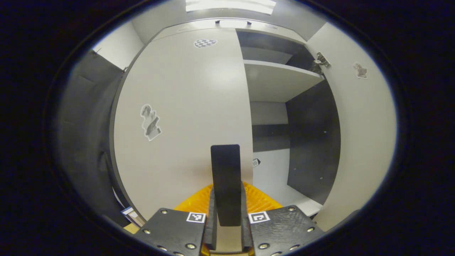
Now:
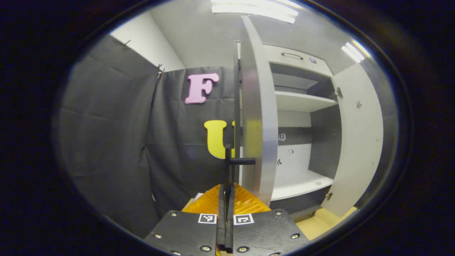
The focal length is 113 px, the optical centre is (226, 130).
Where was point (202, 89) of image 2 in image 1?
hidden
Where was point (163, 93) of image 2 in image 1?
hidden
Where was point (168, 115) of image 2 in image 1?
hidden
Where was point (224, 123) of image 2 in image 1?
hidden
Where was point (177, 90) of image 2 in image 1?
hidden
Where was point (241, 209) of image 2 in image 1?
on the gripper
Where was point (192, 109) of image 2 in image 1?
hidden
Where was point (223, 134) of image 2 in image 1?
hidden
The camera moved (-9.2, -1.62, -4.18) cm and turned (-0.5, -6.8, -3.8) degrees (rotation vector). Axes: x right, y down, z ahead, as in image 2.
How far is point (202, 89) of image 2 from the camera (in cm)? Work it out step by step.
Match in image 1: hidden, so can't triangulate
Estimated depth ≈ 50.7 cm
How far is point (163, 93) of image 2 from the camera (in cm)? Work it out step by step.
Match in image 1: hidden, so can't triangulate
Estimated depth ≈ 50.6 cm
